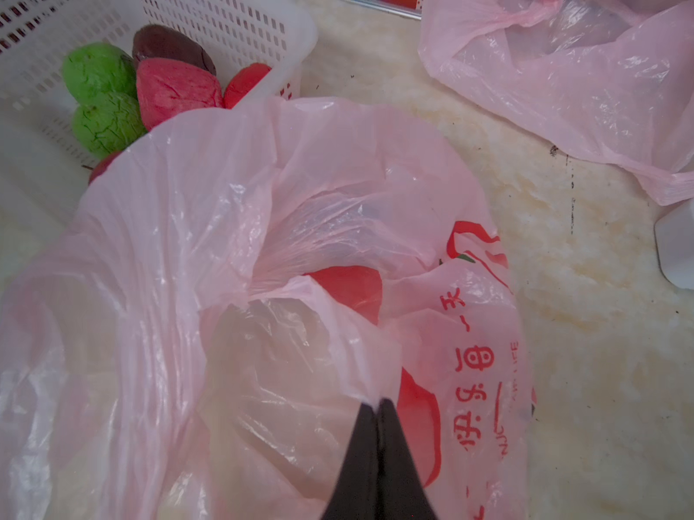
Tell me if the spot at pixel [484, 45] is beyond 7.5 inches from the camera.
Yes.

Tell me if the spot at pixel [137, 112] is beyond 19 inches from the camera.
No.

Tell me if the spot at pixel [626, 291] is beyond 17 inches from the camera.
No.

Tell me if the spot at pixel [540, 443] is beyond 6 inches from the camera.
Yes.

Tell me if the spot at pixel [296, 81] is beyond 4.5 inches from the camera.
Yes.

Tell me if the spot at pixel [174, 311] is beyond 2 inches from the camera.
Yes.

